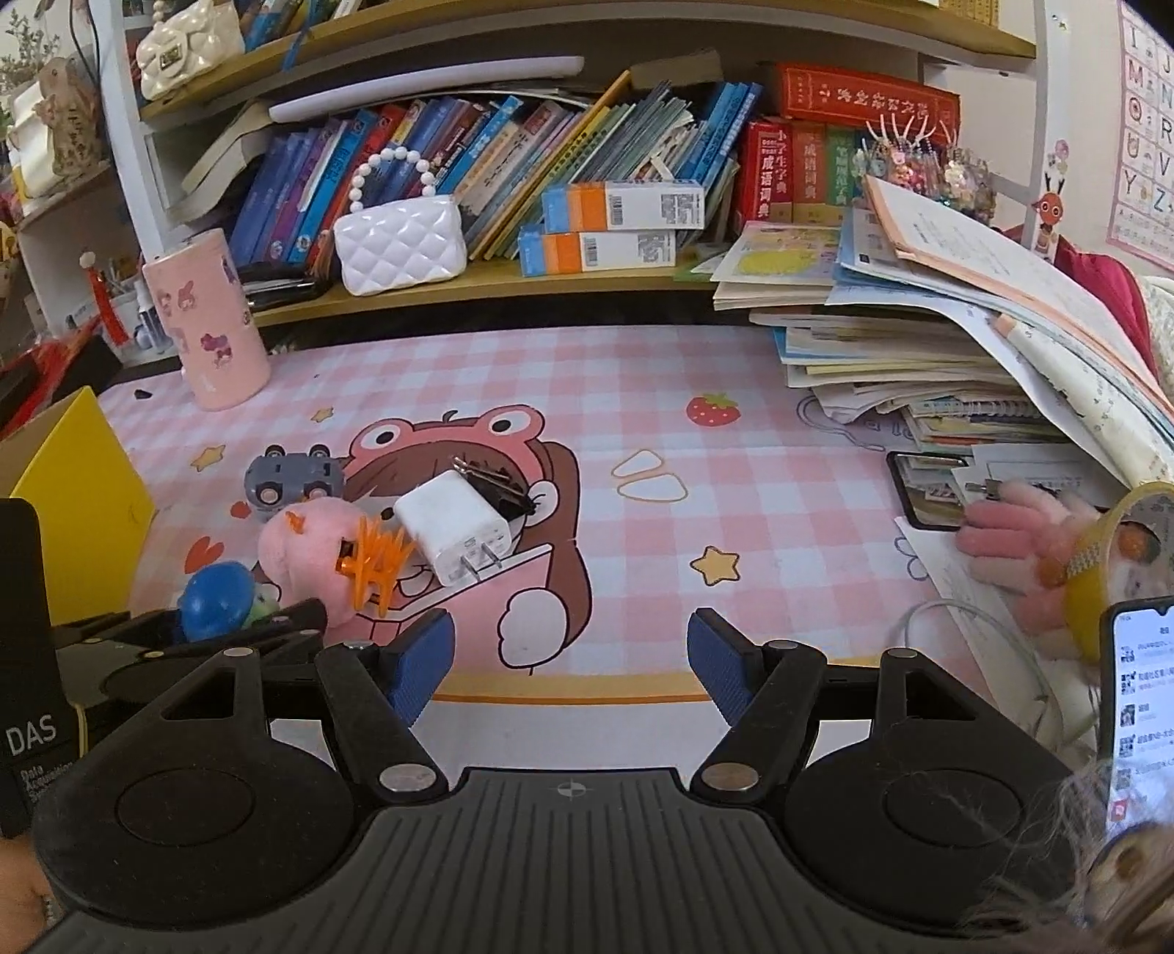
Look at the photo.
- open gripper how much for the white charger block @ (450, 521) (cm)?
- Approximately 4.2 cm
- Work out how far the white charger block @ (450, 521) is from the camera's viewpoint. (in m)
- Approximately 0.270 m
